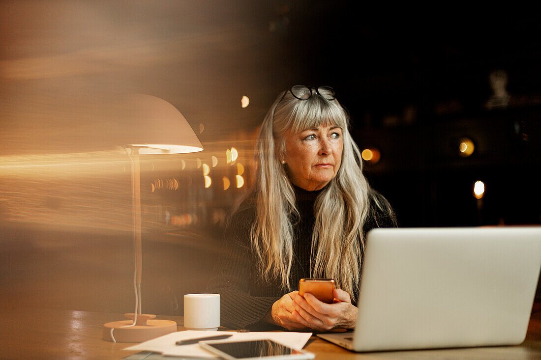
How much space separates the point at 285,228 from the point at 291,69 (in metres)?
0.75

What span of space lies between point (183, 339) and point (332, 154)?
1286mm

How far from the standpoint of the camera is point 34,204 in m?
1.83

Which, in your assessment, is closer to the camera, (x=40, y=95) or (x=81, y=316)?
(x=81, y=316)

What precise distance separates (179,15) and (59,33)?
1.66ft

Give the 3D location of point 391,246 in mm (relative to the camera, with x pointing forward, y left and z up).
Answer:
(846, -220, -121)

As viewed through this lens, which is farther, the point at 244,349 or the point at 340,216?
the point at 340,216

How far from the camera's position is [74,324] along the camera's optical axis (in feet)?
4.10

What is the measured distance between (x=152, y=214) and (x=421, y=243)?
4.74 feet

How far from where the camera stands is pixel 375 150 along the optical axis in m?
2.42

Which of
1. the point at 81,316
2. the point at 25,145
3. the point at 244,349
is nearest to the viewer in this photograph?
the point at 244,349

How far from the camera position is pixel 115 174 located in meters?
1.96

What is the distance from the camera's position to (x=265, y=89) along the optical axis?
2162 mm

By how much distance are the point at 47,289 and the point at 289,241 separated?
1003mm

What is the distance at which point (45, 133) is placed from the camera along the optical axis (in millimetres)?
1854

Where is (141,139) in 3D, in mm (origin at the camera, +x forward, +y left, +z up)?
(1241, 344, 108)

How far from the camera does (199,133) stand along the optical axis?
2.10 m

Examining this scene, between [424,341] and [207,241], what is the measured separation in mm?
1377

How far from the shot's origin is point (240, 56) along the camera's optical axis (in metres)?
2.14

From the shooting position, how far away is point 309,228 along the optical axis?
204 cm

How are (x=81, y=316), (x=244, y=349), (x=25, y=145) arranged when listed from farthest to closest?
(x=25, y=145), (x=81, y=316), (x=244, y=349)

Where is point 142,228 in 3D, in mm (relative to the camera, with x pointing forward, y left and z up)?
(2049, 564, -215)

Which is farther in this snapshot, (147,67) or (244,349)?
(147,67)
